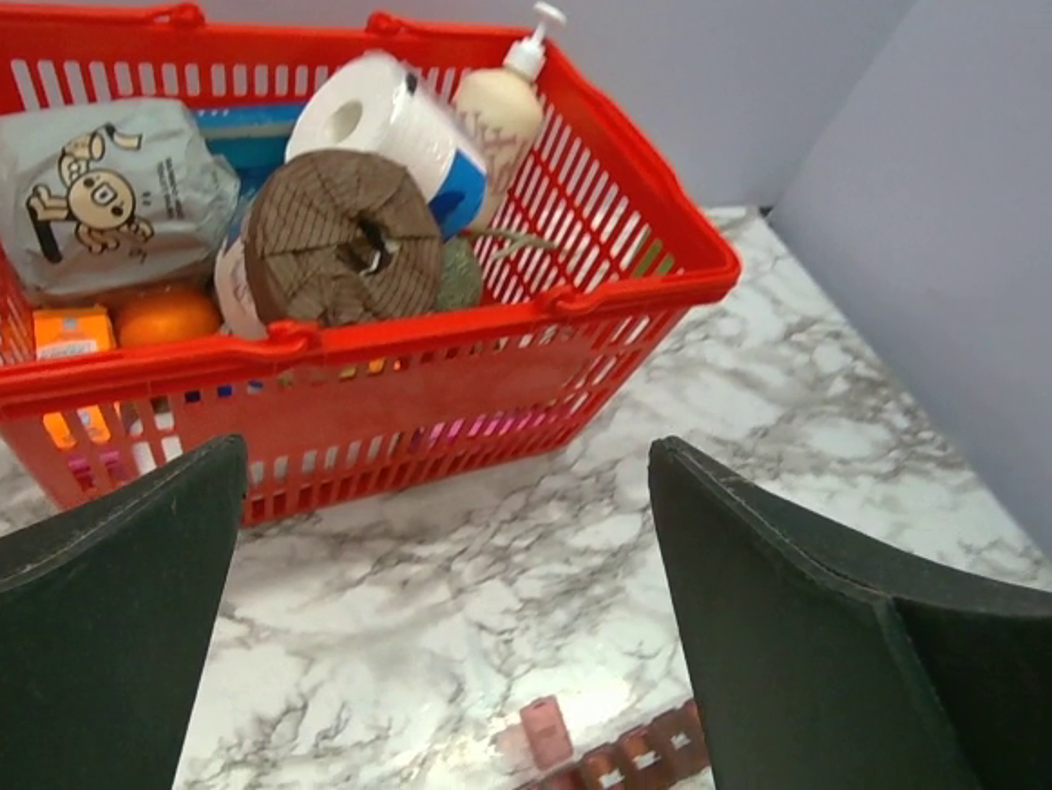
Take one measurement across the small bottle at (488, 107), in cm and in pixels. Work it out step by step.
Physical span ≈ 7.4 cm
Opposite edges: (454, 96), (540, 125)
Span in pixels = √((540 - 454)² + (125 - 96)²) = 91 px
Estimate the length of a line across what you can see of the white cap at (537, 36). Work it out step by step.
Physical span ≈ 5.7 cm
Opposite edges: (518, 72), (554, 7)
Span in pixels = √((554 - 518)² + (72 - 7)²) = 74 px
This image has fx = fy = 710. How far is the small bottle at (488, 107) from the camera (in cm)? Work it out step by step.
Distance from the camera = focal length · physical span / span in pixels = 710 · 7.4 / 91 = 57.7 cm
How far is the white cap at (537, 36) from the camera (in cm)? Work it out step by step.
Distance from the camera = focal length · physical span / span in pixels = 710 · 5.7 / 74 = 54.7 cm
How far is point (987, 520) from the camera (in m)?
0.704
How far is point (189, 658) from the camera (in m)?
0.120
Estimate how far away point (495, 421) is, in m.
0.525
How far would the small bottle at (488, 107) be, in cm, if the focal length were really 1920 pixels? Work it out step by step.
Distance from the camera = focal length · physical span / span in pixels = 1920 · 7.4 / 91 = 156.1 cm
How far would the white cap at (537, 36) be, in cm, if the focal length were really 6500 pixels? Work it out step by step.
Distance from the camera = focal length · physical span / span in pixels = 6500 · 5.7 / 74 = 500.7 cm
